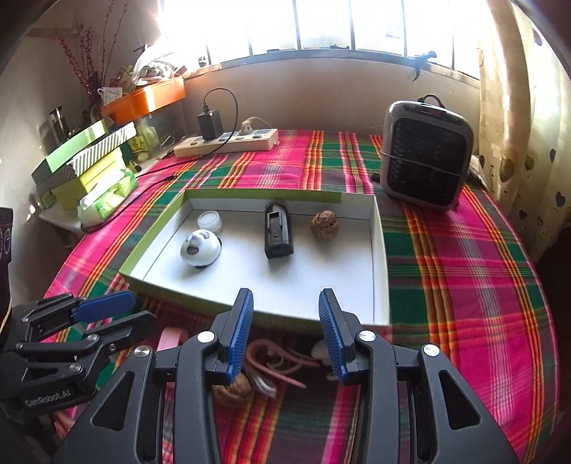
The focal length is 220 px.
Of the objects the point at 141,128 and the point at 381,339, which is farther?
the point at 141,128

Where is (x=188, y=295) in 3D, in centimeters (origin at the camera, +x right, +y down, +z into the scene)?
(-7.1, 4.2, 15.1)

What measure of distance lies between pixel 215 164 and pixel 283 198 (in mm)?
236

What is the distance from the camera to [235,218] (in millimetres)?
267

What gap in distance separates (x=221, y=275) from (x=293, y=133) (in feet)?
1.360

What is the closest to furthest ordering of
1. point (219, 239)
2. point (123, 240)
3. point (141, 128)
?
1. point (219, 239)
2. point (123, 240)
3. point (141, 128)

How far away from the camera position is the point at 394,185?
0.823 feet

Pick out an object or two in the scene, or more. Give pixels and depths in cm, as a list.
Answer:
- cream power strip (228, 143): 43.0 cm
- grey space heater (427, 154): 20.1 cm

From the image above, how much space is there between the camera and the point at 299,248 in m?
0.222

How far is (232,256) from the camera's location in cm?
22.3

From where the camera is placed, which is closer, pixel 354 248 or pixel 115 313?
pixel 115 313

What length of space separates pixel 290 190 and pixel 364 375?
0.668 feet

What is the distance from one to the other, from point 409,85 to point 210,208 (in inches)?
21.63

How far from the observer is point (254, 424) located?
11.2 centimetres

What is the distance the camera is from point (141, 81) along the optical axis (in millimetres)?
365

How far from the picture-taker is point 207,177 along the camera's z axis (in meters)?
0.364

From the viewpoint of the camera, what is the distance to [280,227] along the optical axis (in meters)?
0.215

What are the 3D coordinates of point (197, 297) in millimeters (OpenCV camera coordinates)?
(-63, 42, 149)
